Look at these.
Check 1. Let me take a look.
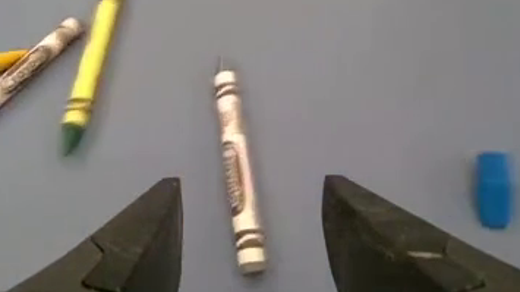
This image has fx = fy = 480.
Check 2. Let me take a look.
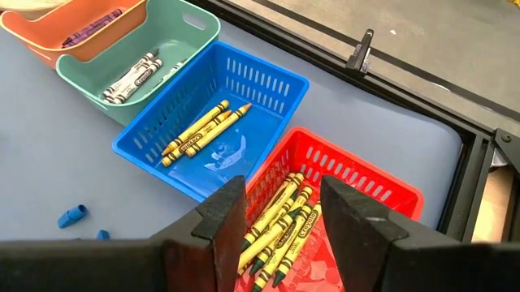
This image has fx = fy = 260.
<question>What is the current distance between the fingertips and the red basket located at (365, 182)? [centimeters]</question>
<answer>13.1 cm</answer>
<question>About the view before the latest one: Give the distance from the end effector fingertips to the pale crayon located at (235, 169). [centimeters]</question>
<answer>5.9 cm</answer>
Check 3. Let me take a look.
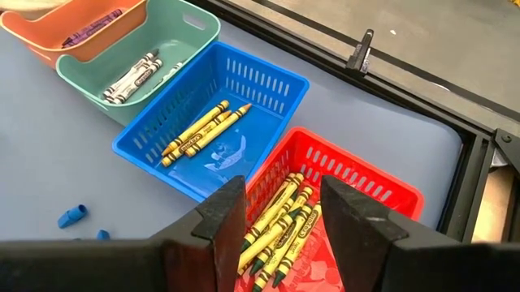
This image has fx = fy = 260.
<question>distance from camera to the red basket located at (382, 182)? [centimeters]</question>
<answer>20.5 cm</answer>
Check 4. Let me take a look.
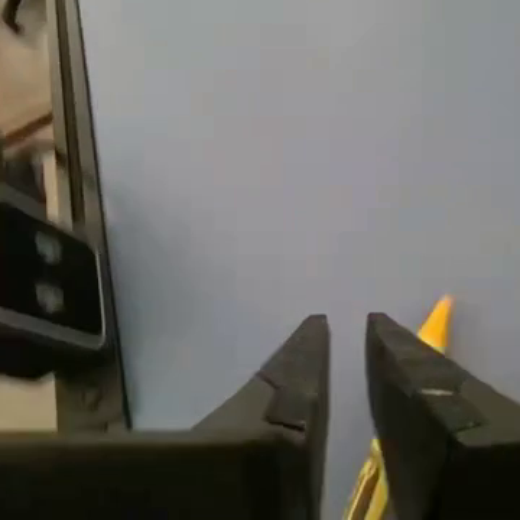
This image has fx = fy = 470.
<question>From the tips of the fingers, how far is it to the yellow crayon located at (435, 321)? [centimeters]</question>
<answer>3.4 cm</answer>
